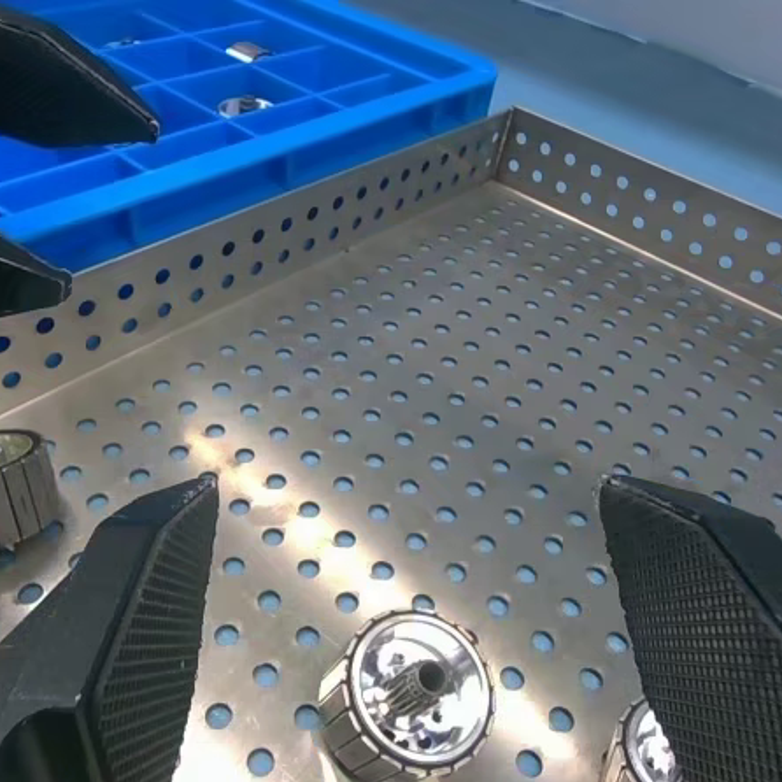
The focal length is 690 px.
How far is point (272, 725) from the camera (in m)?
0.181
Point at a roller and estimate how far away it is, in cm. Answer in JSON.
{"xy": [405, 696], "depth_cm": 16.1}
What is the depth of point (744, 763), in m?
0.068
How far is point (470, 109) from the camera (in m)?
0.371
